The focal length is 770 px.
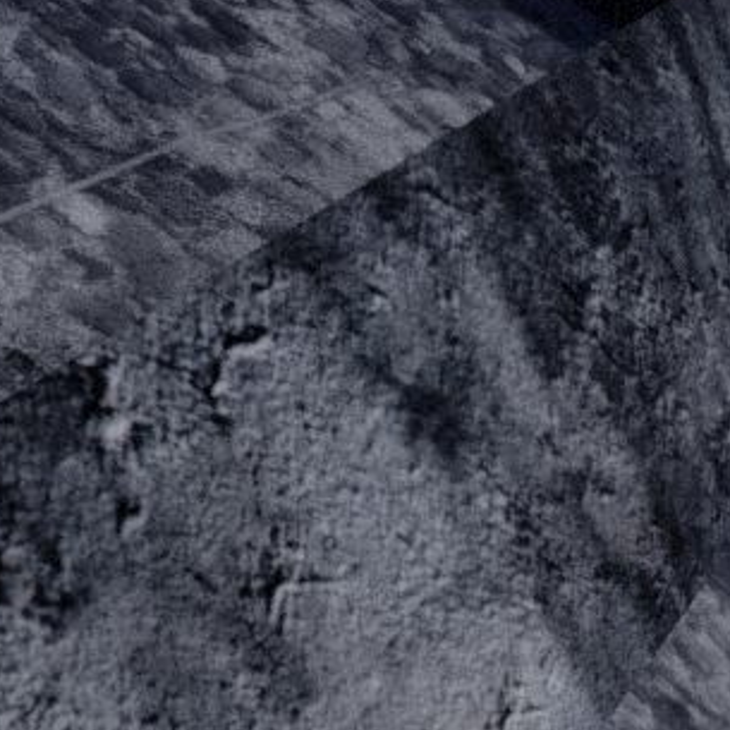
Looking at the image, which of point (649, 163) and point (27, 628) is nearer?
point (27, 628)

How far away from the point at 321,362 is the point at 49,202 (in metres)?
2.21

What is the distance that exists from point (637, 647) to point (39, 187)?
2.41m

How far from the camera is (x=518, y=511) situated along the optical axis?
761 millimetres

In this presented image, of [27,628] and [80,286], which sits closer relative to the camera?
[27,628]

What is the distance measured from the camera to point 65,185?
2.72m

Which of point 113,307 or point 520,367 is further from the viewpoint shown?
point 113,307

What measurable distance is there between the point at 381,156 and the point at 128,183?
0.86m

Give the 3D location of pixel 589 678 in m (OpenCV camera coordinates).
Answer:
(0.25, 0.35, 0.78)

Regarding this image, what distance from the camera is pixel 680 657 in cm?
422

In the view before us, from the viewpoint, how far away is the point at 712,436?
948mm

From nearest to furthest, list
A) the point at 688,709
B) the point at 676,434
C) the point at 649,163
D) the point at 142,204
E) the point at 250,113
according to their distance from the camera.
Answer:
the point at 676,434 < the point at 649,163 < the point at 142,204 < the point at 250,113 < the point at 688,709

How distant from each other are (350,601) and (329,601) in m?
0.02

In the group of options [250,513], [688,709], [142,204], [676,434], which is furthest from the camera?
[688,709]

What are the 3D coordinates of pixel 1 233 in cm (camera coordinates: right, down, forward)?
(-102, -34, 256)

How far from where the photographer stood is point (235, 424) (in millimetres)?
639

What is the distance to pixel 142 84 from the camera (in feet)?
10.2

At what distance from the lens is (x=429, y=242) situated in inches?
30.5

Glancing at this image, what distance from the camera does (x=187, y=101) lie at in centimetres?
308

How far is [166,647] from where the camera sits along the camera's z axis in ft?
1.88

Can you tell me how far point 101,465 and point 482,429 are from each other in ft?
1.14

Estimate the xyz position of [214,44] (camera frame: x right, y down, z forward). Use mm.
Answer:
(-521, -1155, 3334)

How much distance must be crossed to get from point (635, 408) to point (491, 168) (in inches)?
12.2
